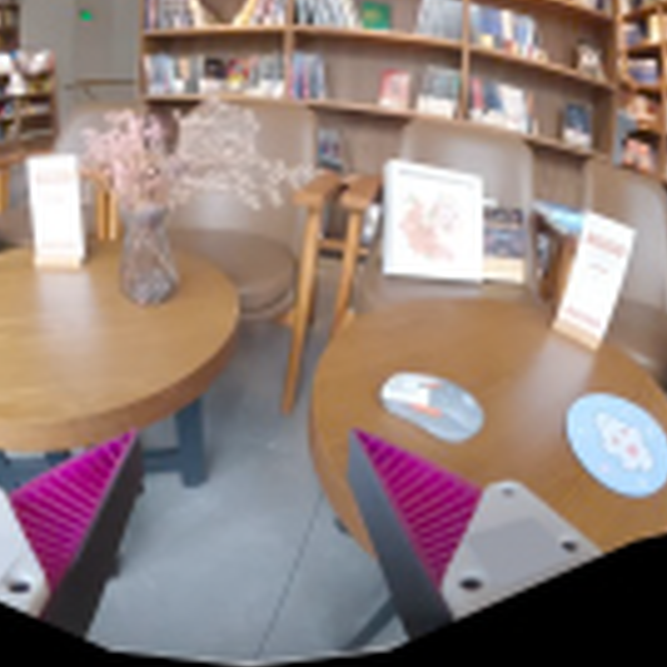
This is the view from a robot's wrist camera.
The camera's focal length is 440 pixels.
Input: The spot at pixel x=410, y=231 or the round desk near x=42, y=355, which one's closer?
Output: the round desk near x=42, y=355
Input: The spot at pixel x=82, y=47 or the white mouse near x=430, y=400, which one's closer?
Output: the white mouse near x=430, y=400
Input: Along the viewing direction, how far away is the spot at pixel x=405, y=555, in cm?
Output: 9.7 centimeters
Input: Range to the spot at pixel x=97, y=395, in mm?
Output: 430 millimeters
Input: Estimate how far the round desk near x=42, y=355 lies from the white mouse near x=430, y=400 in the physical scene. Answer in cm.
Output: 47.5 centimeters
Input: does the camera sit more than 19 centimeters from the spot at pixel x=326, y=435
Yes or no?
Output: yes
